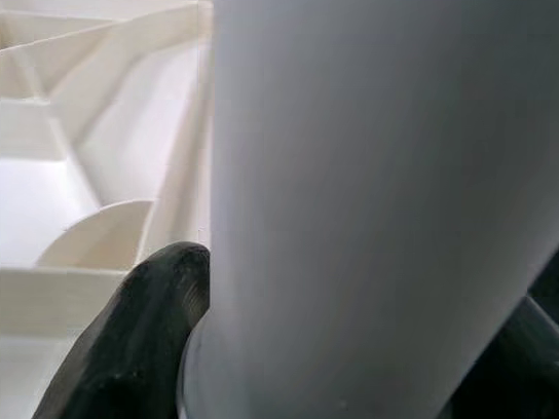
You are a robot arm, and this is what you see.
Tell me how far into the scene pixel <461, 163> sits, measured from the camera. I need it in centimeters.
about 4.4 centimeters
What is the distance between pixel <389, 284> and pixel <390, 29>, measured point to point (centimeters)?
about 2.9 centimeters
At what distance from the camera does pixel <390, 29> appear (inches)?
about 1.5 inches
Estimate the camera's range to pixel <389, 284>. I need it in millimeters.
about 52 millimeters
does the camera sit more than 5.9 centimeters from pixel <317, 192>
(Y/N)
N
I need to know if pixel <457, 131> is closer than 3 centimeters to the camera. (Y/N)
N
